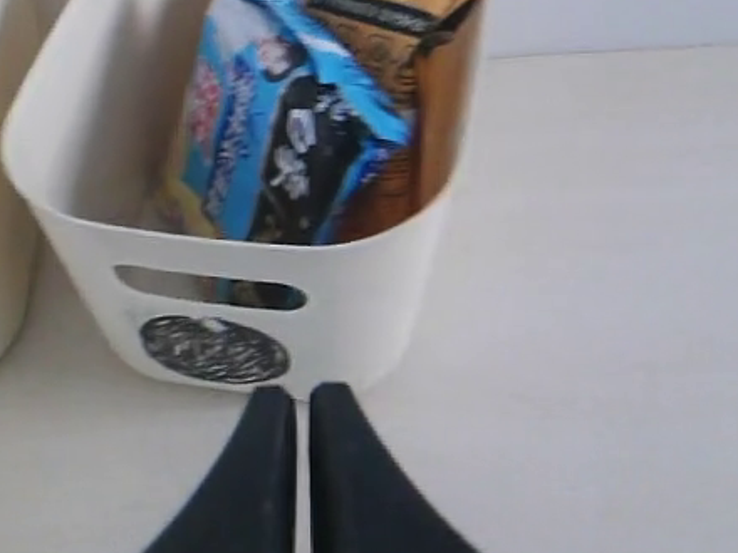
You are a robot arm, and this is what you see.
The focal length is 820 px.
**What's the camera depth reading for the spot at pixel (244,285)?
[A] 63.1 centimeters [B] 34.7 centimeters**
[B] 34.7 centimeters

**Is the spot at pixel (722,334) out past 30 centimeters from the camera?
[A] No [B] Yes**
[B] Yes

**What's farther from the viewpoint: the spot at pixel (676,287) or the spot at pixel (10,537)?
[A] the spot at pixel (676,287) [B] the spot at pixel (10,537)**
[A] the spot at pixel (676,287)

